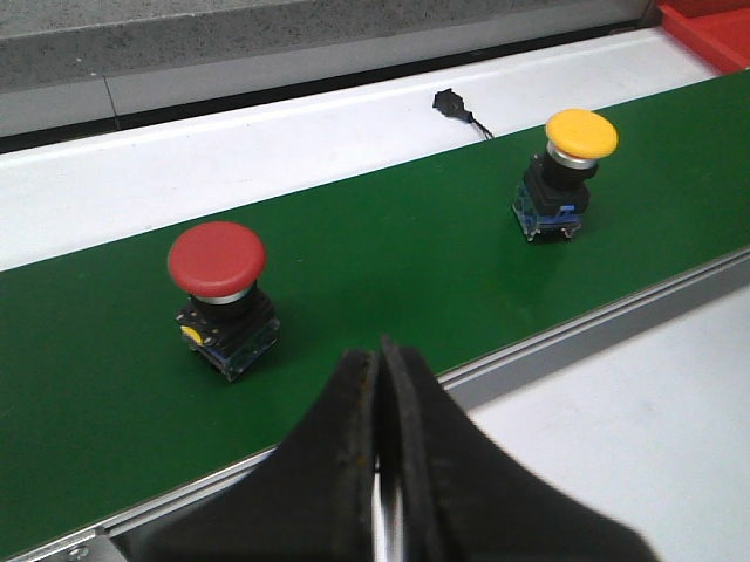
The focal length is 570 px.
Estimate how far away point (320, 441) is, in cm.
8.0
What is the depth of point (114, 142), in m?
0.472
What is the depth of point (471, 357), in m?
0.297
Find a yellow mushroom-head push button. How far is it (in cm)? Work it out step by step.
Pixel: (553, 196)
Edge pixels: (535, 237), (591, 112)
Span in pixels = sqrt((591 - 535)^2 + (237 - 112)^2) = 137 px
Real span ≈ 7.9 cm
Depth = focal length * real span / span in pixels = 570 * 7.9 / 137 = 32.9 cm
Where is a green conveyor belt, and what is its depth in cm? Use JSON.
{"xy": [413, 252], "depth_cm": 33.8}
